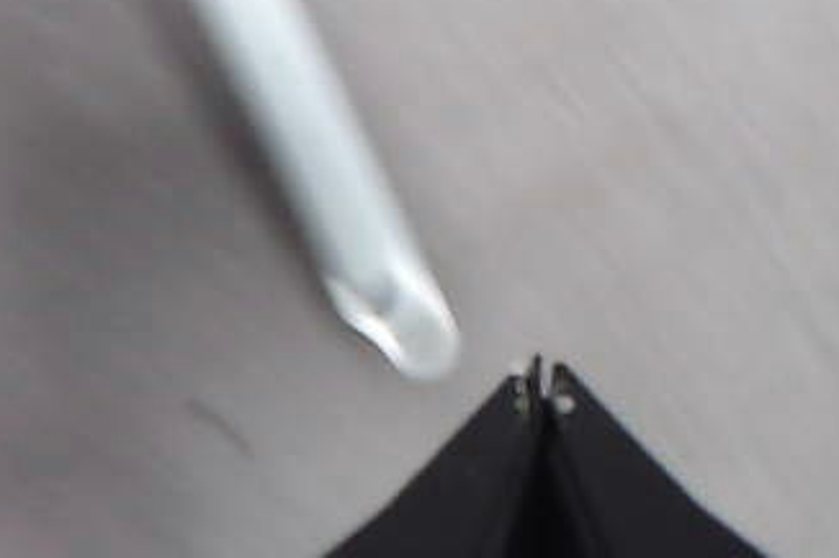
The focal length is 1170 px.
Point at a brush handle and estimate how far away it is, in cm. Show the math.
Position in the image: (256, 24)
Edge pixels: (221, 64), (309, 21)
Size in pixels = sqrt((309 - 221)**2 + (64 - 21)**2) = 98 px
Physical size ~ 2.4 cm
Distance from the camera = focal length * physical size / size in pixels = 1170 * 2.4 / 98 = 28.7 cm
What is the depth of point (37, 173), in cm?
27.8
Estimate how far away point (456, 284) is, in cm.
28.6
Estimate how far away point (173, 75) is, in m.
0.291
